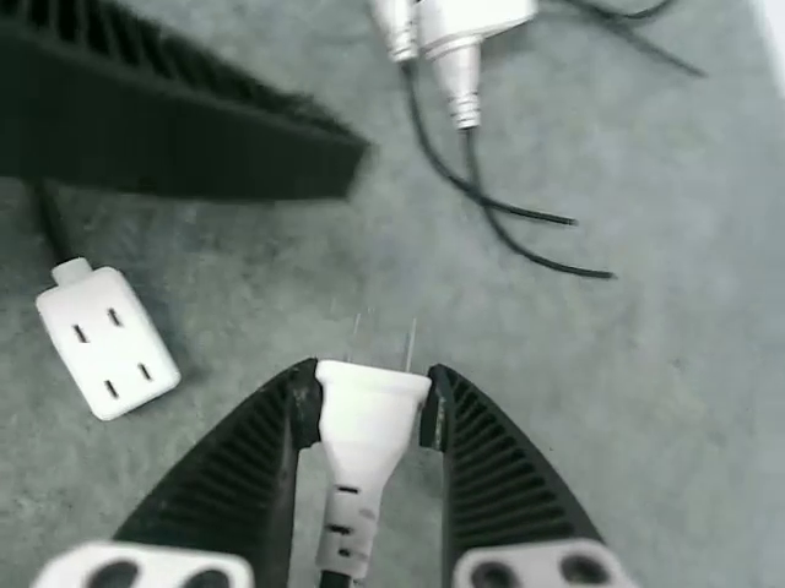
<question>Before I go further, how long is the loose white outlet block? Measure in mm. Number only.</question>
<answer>57</answer>
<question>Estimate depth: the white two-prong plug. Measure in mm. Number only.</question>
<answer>119</answer>
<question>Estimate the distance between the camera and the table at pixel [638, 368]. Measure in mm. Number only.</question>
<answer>310</answer>
